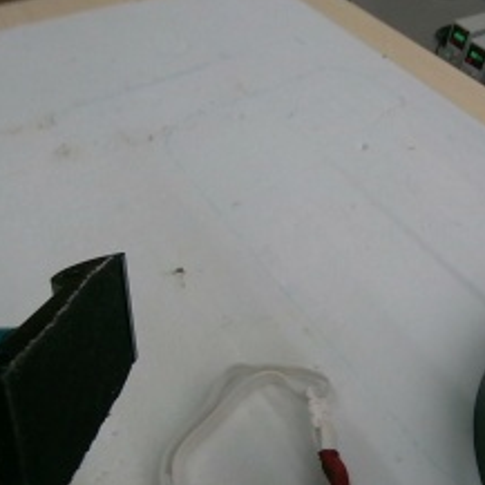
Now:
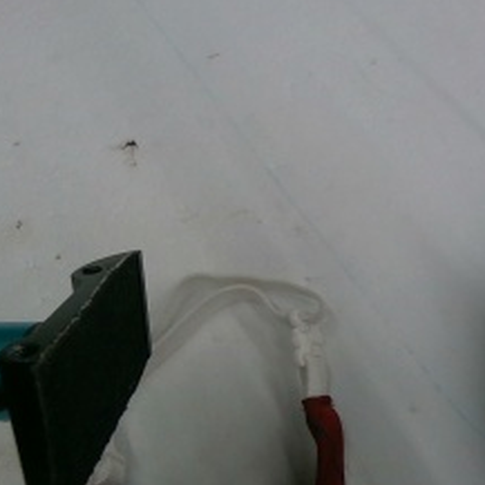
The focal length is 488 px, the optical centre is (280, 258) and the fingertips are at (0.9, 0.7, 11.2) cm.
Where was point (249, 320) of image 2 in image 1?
[274, 398]
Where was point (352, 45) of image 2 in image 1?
[337, 194]
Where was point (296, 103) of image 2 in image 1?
[298, 238]
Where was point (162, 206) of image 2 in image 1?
[205, 316]
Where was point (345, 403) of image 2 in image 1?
[348, 456]
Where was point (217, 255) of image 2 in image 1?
[249, 350]
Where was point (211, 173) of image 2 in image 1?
[240, 290]
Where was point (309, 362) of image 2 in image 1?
[322, 425]
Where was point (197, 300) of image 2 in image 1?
[237, 384]
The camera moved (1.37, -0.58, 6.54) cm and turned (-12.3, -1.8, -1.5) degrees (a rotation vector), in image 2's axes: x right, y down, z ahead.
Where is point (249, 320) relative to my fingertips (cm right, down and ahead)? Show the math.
Match in image 1: (274, 398)
Lens distortion: small
Corrected for the turn = (274, 398) rotated by (12.3, 1.8, 1.5) degrees = (287, 290)
Parallax in x = 287 − 249 = 38 px
Pixels from centre = 287 − 280 = 7 px
Depth = (focal length × move right − pixels from centre × move ahead) ÷ parallax = (488 × 1.37 − 7 × 6.54) ÷ 38 = (668.56 − 45.78) ÷ 38 = 622.78 ÷ 38 = 16.4 cm
Right of the camera = (x − centre x) × depth ÷ focal length = (249 − 280) × 16.4 ÷ 488 = -1.0 cm
Down from the camera = (y − centre y) × depth ÷ focal length = (320 − 258) × 16.4 ÷ 488 = 2.1 cm
From the fingertips = (right, down, depth) − fingertips = (-1.0, 2.1, 16.4) − (0.9, 0.7, 11.2) = (-1.9, 1.4, 5.2) cm
Between the fingers? no
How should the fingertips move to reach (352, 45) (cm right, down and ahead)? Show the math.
Match in image 1: (337, 194)
Lens distortion: small
Corrected for the turn = (337, 194) rotated by (12.3, 1.8, 1.5) degrees = (359, 84)
Parallax in y = 84 − 45 = 39 px
Pixels from centre = 84 − 258 = -174 px
Depth = (focal length × move down − pixels from centre × move ahead) ÷ parallax = (488 × (-0.58) − (-174) × 6.54) ÷ 39 = (-283.04 − (-1137.96)) ÷ 39 = 854.92 ÷ 39 = 21.9 cm
Right of the camera = (x − centre x) × depth ÷ focal length = (352 − 280) × 21.9 ÷ 488 = 3.2 cm
Down from the camera = (y − centre y) × depth ÷ focal length = (45 − 258) × 21.9 ÷ 488 = -9.6 cm
From the fingertips = (right, down, depth) − fingertips = (3.2, -9.6, 21.9) − (0.9, 0.7, 11.2) = (2.3, -10.3, 10.7) cm
Between the fingers? no
